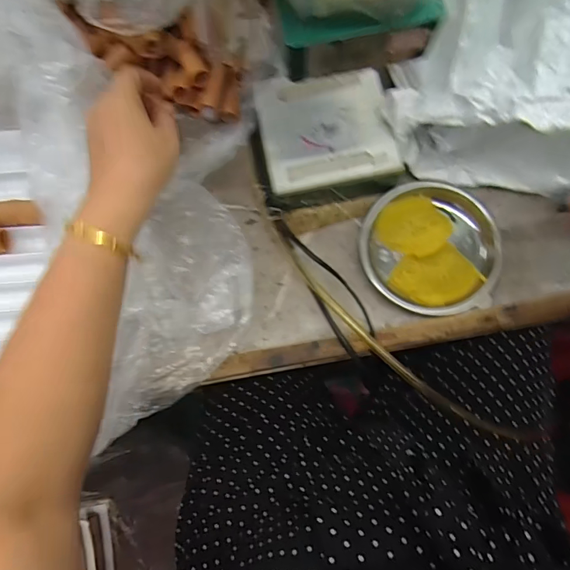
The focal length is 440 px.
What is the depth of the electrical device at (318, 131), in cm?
43.6
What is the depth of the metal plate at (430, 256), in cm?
42.7
